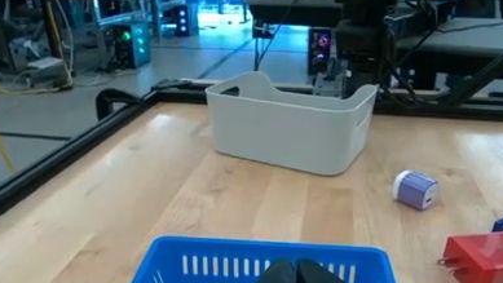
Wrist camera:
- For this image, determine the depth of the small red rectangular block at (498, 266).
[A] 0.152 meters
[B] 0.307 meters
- [B] 0.307 meters
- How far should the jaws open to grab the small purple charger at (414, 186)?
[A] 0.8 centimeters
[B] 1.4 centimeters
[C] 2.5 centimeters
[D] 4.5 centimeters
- [D] 4.5 centimeters
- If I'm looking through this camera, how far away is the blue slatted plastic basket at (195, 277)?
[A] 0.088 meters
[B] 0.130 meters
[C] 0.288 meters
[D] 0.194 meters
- [C] 0.288 meters
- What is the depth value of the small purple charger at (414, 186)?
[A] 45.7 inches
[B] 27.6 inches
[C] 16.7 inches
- [C] 16.7 inches
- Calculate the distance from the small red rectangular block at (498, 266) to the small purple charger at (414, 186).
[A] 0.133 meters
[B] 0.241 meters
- [A] 0.133 meters
